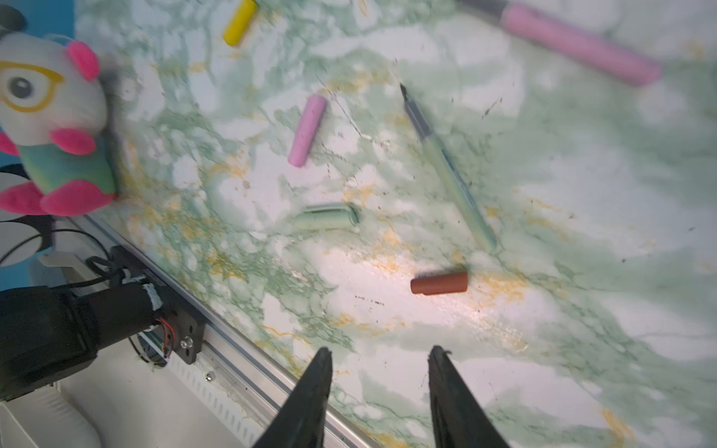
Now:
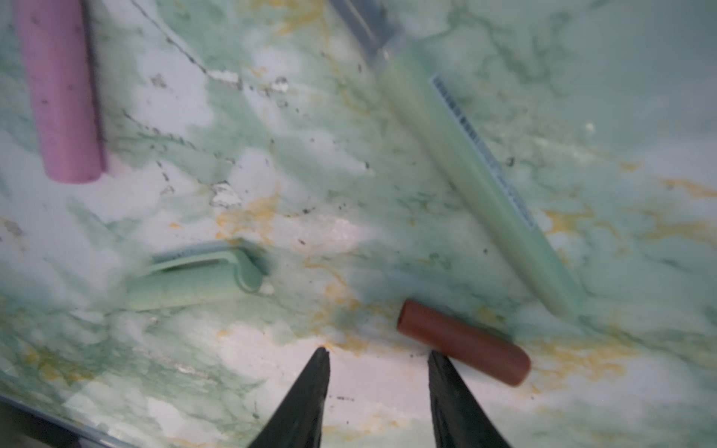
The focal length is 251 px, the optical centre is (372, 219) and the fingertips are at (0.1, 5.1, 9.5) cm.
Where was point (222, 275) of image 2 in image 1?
[342, 215]
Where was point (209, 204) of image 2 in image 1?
[343, 185]
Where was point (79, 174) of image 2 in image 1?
[297, 163]
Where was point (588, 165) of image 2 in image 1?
[500, 188]
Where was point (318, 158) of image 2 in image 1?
[395, 172]
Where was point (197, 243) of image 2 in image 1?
[331, 202]
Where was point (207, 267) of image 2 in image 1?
[334, 211]
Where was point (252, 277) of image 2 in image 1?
[354, 219]
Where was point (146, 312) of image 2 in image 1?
[290, 236]
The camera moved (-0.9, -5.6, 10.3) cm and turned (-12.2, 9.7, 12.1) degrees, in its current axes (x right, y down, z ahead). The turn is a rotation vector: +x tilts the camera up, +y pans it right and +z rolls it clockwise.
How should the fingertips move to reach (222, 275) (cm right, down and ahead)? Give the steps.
In image 1: (342, 215)
Lens distortion: small
Without the rotation = (342, 215) rotated by (12.2, -9.7, -12.1) degrees = (290, 171)
Disparity in y = 171 − 275 = -104 px
Pixels from centre = 171 − 219 = -48 px
Depth = (focal length × move down − pixels from centre × move ahead) ÷ disparity = (251 × (-5.6) − (-48) × 10.3) ÷ (-104) = (-1405.6 − (-494.4)) ÷ (-104) = -911.2 ÷ (-104) = 8.8 cm
Right of the camera = (x − centre x) × depth ÷ focal length = (222 − 372) × 8.8 ÷ 251 = -5.3 cm
Down from the camera = (y − centre y) × depth ÷ focal length = (275 − 219) × 8.8 ÷ 251 = 2.0 cm
Offset = (right, down, depth) − fingertips = (-5.3, 2.0, 8.8) − (0.1, 5.1, 9.5) = (-5.4, -3.1, -0.7) cm
Between the fingers? no
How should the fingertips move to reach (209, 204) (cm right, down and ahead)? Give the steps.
In image 1: (343, 185)
Lens distortion: small
Without the rotation = (343, 185) rotated by (12.2, -9.7, -12.1) degrees = (283, 138)
Disparity in x = 283 − 209 = 74 px
Pixels from centre = 283 − 372 = -89 px
Depth = (focal length × move right − pixels from centre × move ahead) ÷ disparity = (251 × (-0.9) − (-89) × 10.3) ÷ 74 = (-225.9 − (-916.7)) ÷ 74 = 690.8 ÷ 74 = 9.3 cm
Right of the camera = (x − centre x) × depth ÷ focal length = (209 − 372) × 9.3 ÷ 251 = -6.0 cm
Down from the camera = (y − centre y) × depth ÷ focal length = (204 − 219) × 9.3 ÷ 251 = -0.6 cm
Offset = (right, down, depth) − fingertips = (-6.0, -0.6, 9.3) − (0.1, 5.1, 9.5) = (-6.1, -5.7, -0.2) cm
Between the fingers? no
